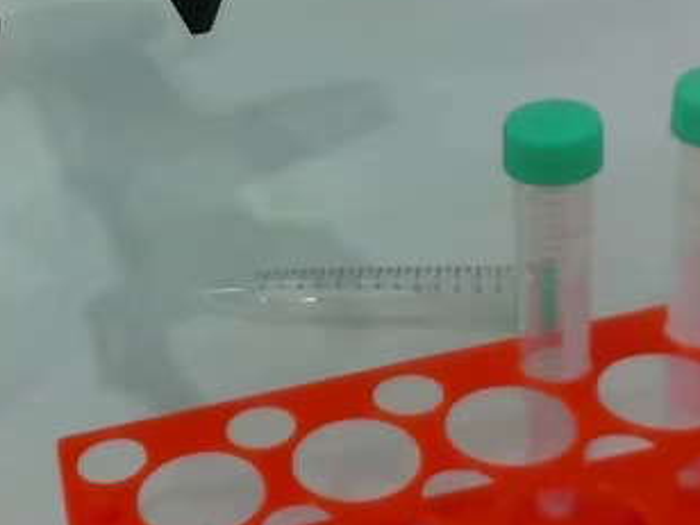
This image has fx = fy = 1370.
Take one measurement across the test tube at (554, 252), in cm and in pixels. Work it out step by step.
Real size ~ 6.7 cm
Endpoints: (554, 101), (554, 380)
Size in pixels = 380 - 101 = 279 px
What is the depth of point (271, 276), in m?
0.50
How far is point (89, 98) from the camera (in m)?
0.64
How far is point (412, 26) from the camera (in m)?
0.66
